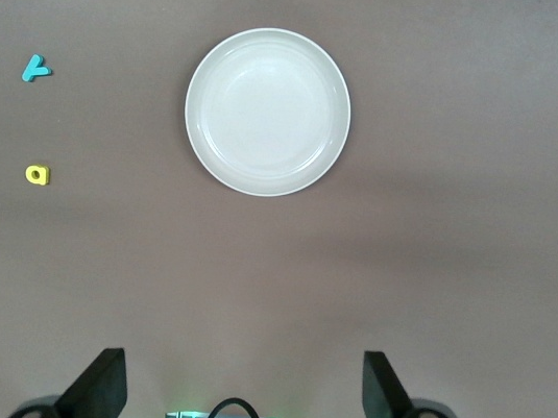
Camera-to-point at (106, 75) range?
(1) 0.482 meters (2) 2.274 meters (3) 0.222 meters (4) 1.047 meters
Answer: 1
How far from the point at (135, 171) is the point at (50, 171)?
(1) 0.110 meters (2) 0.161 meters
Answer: 1
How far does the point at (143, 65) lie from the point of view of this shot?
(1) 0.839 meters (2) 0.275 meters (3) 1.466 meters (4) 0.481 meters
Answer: 4
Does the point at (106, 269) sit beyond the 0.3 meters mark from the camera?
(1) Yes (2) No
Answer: 1
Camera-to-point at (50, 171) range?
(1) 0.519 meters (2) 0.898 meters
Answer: 1
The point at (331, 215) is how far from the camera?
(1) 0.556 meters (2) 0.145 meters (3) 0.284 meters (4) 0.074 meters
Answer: 1
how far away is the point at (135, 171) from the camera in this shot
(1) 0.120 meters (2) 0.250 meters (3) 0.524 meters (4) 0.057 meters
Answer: 3
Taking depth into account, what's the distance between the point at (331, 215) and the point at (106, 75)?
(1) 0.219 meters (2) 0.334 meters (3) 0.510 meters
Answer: 2
